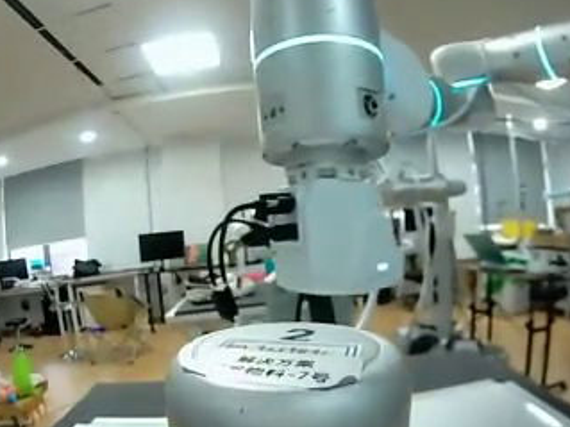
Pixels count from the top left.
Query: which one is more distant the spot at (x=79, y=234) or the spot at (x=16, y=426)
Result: spot at (x=79, y=234)
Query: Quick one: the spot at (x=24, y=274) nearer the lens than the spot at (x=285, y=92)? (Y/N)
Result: N.
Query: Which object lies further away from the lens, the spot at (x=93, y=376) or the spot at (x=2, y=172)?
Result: spot at (x=2, y=172)
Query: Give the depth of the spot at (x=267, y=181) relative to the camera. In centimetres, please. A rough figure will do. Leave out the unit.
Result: 503
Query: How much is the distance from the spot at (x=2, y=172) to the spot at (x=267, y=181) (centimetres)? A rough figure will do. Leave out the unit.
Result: 406
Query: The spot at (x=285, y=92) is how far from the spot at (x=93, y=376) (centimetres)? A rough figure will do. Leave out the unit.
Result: 327
